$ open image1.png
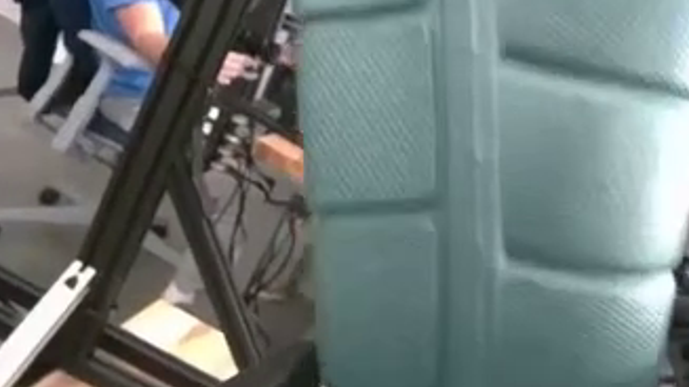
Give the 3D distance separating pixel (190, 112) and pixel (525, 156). roughly 53.2 cm
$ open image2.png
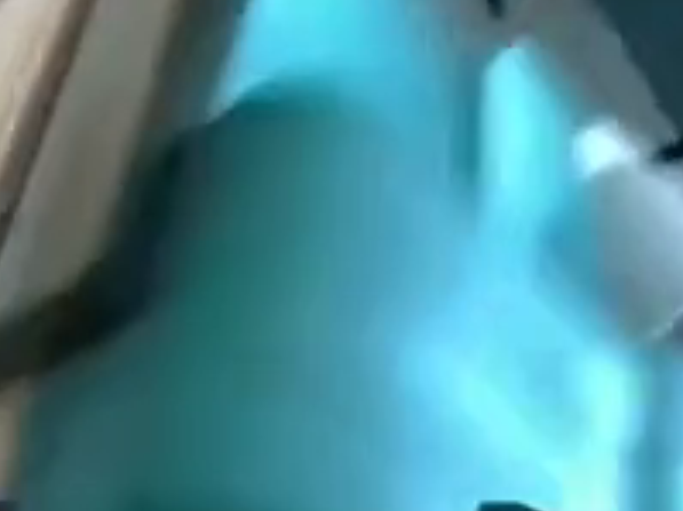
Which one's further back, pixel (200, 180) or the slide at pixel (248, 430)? pixel (200, 180)
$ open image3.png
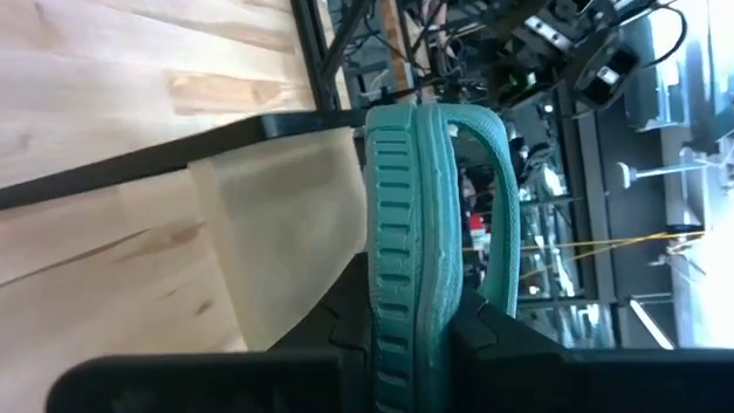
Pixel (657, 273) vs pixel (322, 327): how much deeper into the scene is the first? roughly 425.9 cm
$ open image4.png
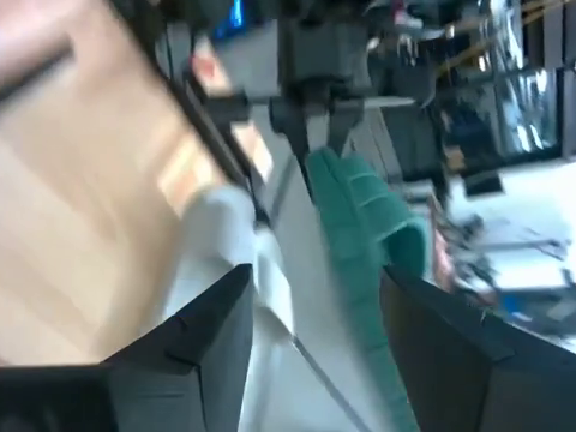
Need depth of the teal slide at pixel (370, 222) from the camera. roughly 22.3 cm
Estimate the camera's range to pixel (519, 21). roughly 419.3 cm
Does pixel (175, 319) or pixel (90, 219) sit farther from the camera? pixel (90, 219)
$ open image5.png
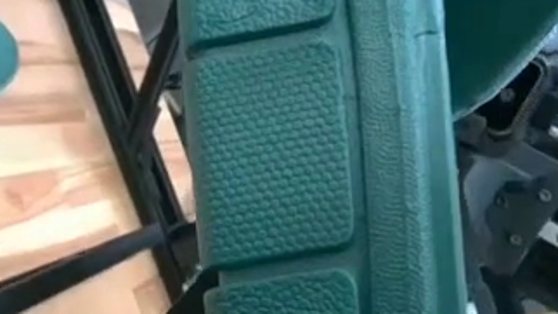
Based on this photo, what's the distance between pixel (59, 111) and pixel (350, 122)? roughly 56.3 cm
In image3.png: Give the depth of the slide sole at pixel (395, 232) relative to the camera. roughly 7.9 cm
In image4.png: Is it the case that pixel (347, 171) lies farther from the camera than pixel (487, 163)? no
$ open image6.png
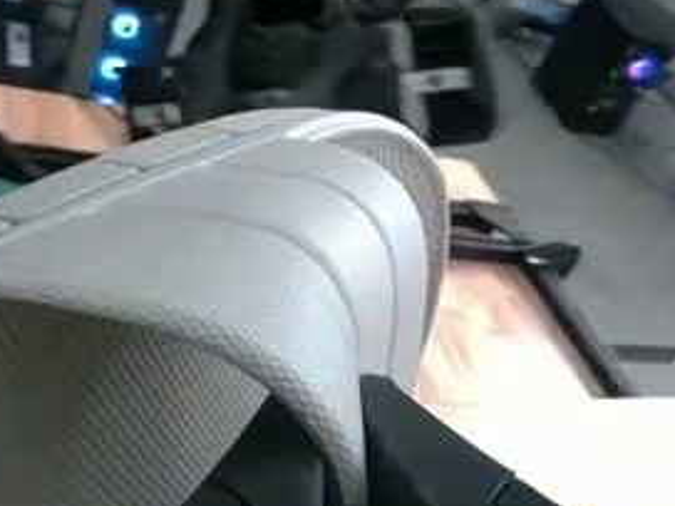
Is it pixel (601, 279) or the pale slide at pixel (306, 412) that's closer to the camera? the pale slide at pixel (306, 412)
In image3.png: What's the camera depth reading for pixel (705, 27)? roughly 286.6 cm
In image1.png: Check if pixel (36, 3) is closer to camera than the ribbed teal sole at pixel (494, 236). no
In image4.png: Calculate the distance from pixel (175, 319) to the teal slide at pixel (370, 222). roughly 16.5 cm
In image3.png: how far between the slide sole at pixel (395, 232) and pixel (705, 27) roughly 400.8 cm
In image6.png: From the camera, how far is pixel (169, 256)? roughly 10.2 cm
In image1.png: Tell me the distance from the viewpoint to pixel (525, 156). roughly 8.5 cm
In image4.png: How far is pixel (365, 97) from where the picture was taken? roughly 31.2 cm
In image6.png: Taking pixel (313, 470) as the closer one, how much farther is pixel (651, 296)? roughly 281.6 cm
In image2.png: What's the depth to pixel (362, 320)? roughly 16.5 cm
